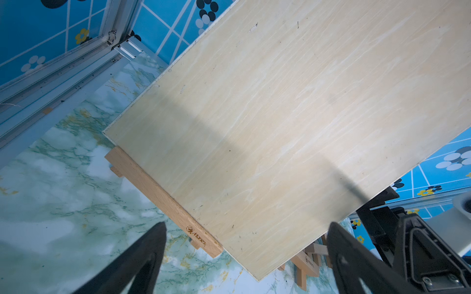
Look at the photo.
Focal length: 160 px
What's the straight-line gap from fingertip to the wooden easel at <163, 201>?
Approximately 16.4 cm.
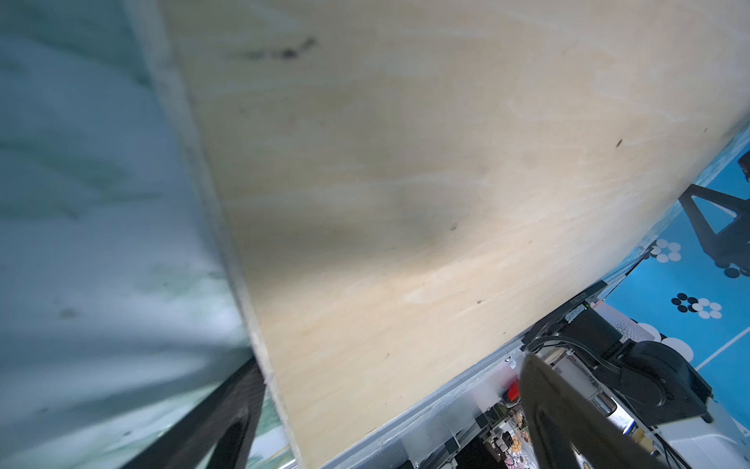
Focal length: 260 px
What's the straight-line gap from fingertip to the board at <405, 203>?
Approximately 5.9 cm.
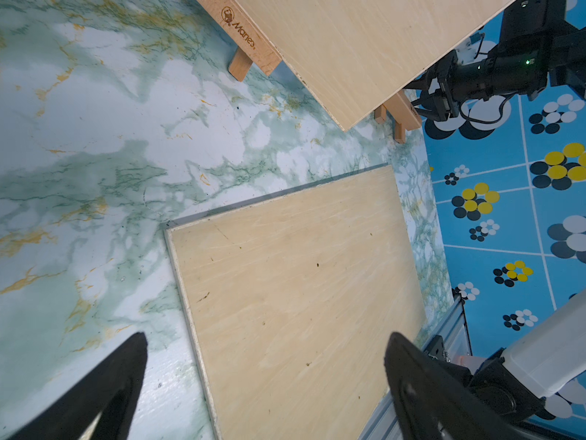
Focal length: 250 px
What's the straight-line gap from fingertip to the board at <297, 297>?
Approximately 19.2 cm.
